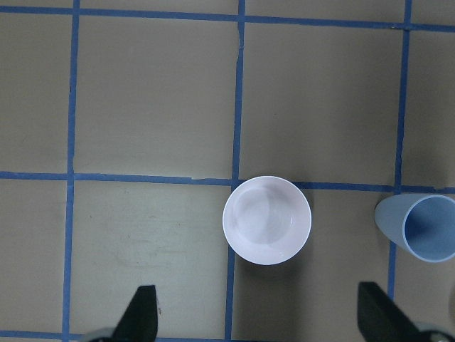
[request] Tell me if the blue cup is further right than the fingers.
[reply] Yes.
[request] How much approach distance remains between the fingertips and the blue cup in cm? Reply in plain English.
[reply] 30.0 centimetres more.
